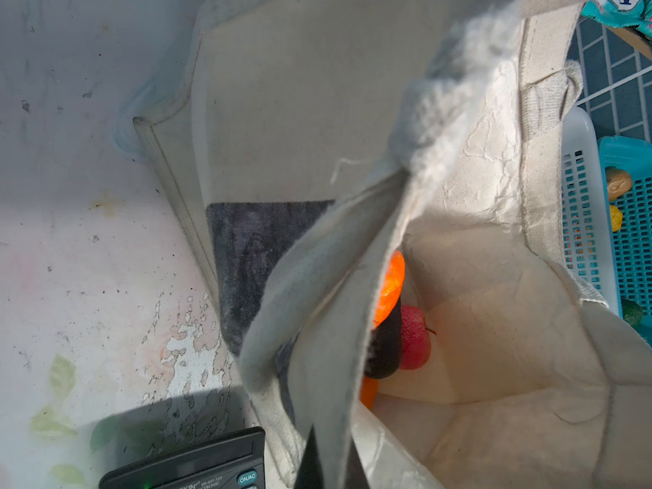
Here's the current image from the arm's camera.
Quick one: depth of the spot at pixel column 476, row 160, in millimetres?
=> The spot at pixel column 476, row 160 is at a depth of 232 millimetres.
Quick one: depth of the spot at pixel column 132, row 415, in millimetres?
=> The spot at pixel column 132, row 415 is at a depth of 238 millimetres.
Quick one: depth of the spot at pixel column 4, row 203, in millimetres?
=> The spot at pixel column 4, row 203 is at a depth of 222 millimetres.
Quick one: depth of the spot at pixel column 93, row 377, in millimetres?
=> The spot at pixel column 93, row 377 is at a depth of 231 millimetres.
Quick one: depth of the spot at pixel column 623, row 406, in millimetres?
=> The spot at pixel column 623, row 406 is at a depth of 176 millimetres.
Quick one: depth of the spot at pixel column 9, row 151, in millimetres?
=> The spot at pixel column 9, row 151 is at a depth of 227 millimetres.
